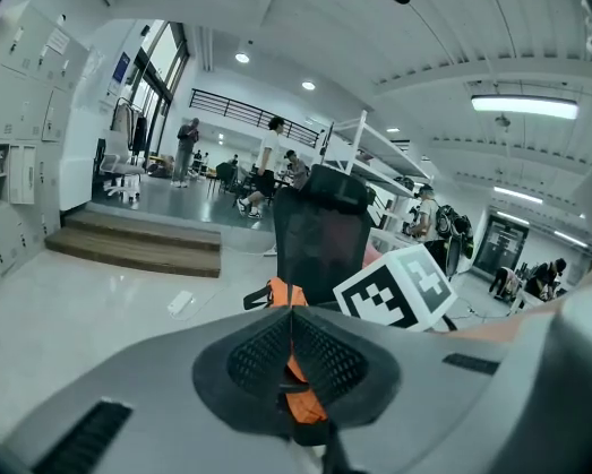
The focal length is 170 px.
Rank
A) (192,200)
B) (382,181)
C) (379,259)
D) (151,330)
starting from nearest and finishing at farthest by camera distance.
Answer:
(379,259) → (151,330) → (382,181) → (192,200)

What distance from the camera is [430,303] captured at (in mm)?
108

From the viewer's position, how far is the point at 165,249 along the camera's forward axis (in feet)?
4.622

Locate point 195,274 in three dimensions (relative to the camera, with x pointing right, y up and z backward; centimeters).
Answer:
(-89.7, -34.7, -138.7)

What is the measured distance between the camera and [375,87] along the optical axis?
1909 millimetres

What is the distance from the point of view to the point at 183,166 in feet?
10.995

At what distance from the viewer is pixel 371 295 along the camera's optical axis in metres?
0.134

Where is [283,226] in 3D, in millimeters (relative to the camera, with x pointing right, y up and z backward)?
(-49, 40, -669)

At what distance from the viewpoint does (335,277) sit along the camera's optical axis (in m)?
0.777

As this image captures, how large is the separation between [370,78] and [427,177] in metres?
1.798

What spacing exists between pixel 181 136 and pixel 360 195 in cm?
409.6

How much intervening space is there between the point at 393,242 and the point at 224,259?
190.4 centimetres

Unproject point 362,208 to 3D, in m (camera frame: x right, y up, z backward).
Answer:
(0.327, 0.135, -0.796)

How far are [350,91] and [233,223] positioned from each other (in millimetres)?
2571

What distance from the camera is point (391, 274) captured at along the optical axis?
0.125 meters

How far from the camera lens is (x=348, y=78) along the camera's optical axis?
5.800 ft

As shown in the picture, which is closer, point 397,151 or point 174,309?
point 174,309

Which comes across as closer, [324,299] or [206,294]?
[324,299]

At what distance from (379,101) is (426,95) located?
720 millimetres

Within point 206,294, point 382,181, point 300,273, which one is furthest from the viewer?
point 382,181

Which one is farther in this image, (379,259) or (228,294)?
(228,294)

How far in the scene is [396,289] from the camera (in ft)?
0.393

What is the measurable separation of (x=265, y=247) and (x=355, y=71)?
282.2 cm
